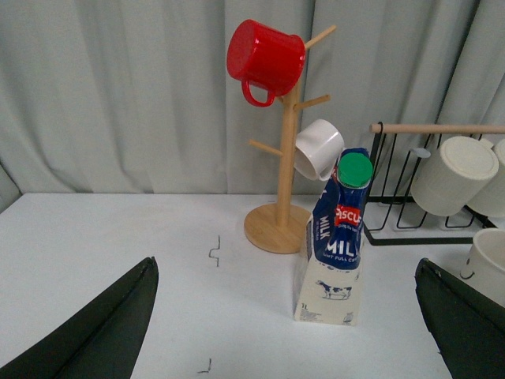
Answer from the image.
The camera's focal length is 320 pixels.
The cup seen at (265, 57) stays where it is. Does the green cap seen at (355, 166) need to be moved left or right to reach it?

Left

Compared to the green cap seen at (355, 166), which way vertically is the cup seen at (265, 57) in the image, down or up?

Up

